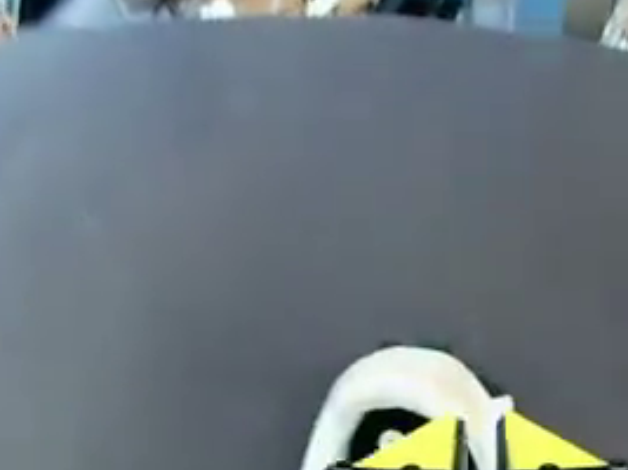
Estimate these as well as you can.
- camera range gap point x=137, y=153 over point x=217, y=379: 11.5 centimetres
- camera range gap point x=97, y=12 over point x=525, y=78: 174.2 centimetres
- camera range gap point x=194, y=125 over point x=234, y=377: 11.3 centimetres
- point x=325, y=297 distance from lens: 30.8 centimetres
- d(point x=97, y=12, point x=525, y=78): 234.2 centimetres
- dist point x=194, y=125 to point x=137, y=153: 5.8 centimetres
